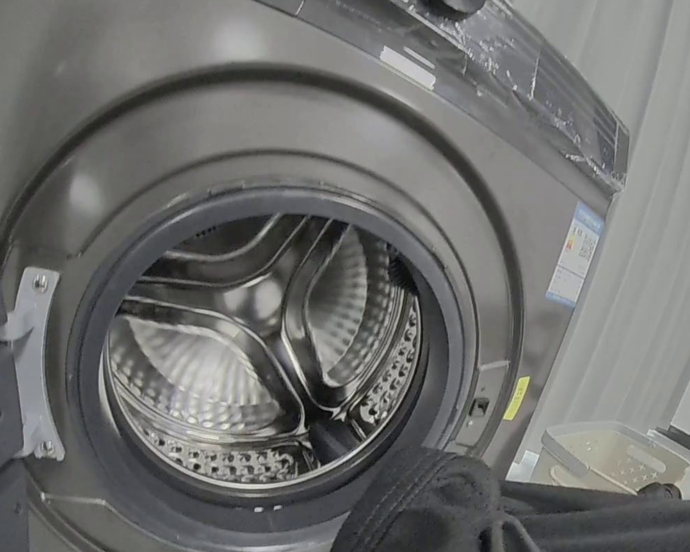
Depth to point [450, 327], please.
12.6 inches.
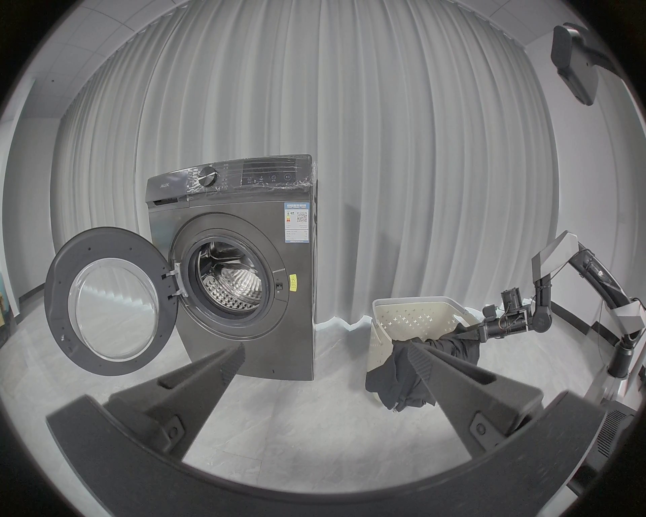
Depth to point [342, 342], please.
36.8 inches.
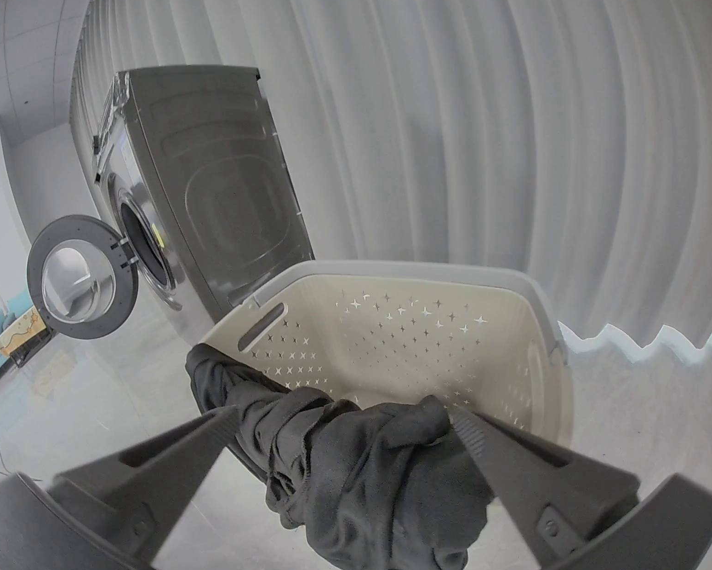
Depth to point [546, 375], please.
6.5 inches.
